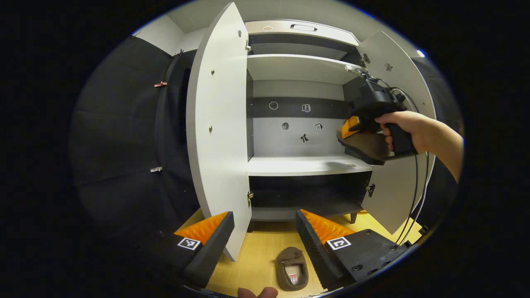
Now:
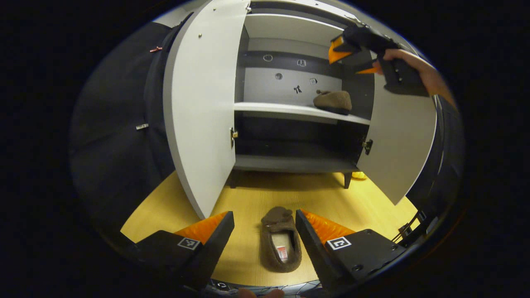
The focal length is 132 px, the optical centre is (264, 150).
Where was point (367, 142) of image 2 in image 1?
[370, 186]
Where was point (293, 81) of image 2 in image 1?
[300, 129]
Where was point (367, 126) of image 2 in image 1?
[369, 172]
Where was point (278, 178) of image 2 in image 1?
[291, 222]
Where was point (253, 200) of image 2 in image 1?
[269, 242]
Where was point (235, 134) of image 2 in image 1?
[251, 195]
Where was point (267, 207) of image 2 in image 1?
[281, 247]
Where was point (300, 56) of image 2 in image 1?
[304, 100]
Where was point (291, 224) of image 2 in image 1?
[301, 260]
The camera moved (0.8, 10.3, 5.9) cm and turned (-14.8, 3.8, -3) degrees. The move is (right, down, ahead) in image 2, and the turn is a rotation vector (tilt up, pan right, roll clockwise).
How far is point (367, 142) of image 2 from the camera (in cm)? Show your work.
Match in image 1: (370, 186)
Lens distortion: too large to triangulate
Depth by eye: about 35.4 cm
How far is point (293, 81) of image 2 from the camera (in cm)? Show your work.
Match in image 1: (300, 129)
Lens distortion: too large to triangulate
Depth by eye: about 54.5 cm
